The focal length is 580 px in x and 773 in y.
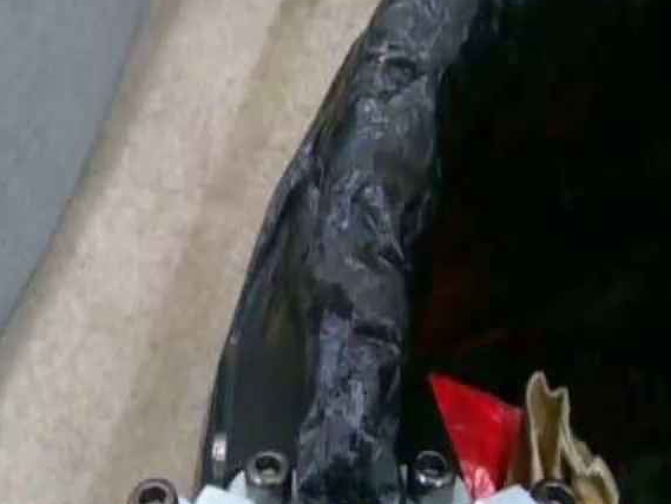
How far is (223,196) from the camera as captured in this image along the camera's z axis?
52.6cm

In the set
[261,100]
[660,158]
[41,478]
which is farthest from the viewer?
[261,100]

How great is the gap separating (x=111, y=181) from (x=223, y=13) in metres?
0.198

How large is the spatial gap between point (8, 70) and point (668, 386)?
449mm

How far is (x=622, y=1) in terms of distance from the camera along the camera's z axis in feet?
0.600

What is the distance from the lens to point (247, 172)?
21.19 inches

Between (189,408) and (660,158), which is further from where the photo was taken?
(189,408)

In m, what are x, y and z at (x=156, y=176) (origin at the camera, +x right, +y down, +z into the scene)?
(-0.171, -0.054, 0.537)

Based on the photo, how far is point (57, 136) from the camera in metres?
0.493

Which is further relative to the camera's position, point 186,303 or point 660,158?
point 186,303

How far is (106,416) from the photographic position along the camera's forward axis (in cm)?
43.0

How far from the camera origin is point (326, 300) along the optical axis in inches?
4.12

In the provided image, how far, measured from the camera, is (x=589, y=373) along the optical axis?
0.816 feet

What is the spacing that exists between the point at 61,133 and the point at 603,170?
0.445 meters

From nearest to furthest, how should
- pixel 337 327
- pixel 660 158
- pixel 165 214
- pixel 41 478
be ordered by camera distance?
pixel 337 327 → pixel 660 158 → pixel 41 478 → pixel 165 214

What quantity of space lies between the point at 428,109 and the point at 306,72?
1.592ft

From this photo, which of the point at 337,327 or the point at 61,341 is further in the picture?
the point at 61,341

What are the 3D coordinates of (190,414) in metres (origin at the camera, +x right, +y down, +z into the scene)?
(-0.113, 0.094, 0.430)

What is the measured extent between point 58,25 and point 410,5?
0.439 meters

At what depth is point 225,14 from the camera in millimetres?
638

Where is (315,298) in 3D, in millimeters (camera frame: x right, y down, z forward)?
(-4, 6, 106)

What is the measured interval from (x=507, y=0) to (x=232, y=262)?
367 millimetres

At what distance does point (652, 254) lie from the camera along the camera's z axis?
8.80 inches
